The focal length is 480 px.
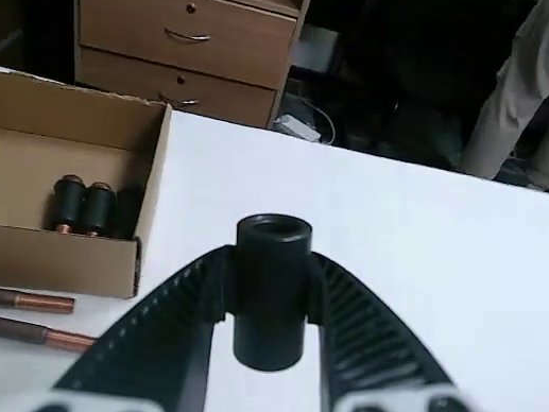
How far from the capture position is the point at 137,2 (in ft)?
2.939

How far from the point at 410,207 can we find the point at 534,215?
13.1 cm

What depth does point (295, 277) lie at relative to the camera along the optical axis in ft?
0.414

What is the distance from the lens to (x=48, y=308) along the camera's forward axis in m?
0.266

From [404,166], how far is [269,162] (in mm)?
137

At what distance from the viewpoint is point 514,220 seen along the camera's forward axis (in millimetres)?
439

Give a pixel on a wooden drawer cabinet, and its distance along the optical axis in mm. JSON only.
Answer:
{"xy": [195, 33], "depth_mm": 936}

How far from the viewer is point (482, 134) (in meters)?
1.284

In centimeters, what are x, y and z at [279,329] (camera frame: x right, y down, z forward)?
(0.1, 3.3, 13.0)

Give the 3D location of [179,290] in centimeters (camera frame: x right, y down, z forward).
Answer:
(-2.2, 2.0, 11.5)

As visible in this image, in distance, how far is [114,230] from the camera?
1.017ft

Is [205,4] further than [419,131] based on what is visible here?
No

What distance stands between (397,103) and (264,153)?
915 mm

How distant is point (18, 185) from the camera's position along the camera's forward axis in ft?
1.079

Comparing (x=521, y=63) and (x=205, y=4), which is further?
(x=521, y=63)

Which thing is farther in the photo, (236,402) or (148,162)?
(148,162)

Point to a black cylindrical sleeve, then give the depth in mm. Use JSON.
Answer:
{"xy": [271, 305], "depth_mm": 127}

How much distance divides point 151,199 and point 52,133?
127 millimetres

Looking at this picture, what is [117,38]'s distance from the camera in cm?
93.4
